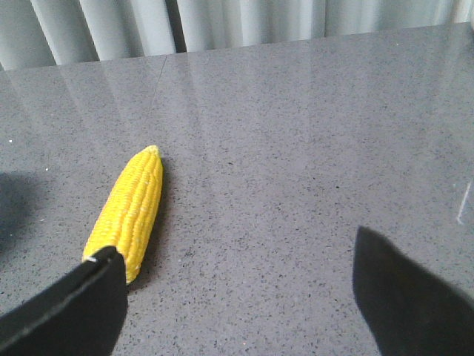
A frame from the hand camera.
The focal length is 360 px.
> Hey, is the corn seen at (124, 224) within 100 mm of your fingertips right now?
No.
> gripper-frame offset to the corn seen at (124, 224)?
Left: 98 mm, down: 81 mm and forward: 174 mm.
